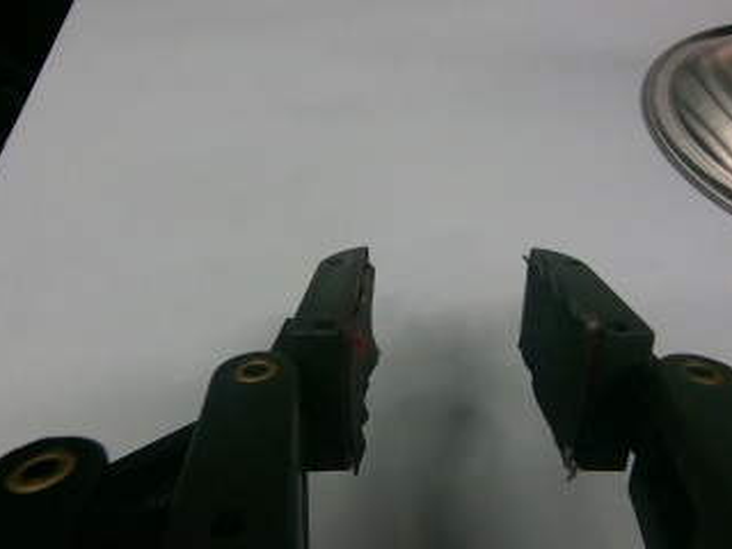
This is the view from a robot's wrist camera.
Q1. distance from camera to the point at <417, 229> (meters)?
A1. about 0.155 meters

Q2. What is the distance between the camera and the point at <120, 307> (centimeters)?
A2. about 14.8 centimeters

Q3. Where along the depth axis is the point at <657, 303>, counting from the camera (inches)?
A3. about 5.1 inches

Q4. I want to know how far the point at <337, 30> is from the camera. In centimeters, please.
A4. about 23.8 centimeters

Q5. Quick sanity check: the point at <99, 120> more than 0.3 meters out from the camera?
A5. no

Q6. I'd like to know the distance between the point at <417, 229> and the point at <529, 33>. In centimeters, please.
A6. about 13.2 centimeters

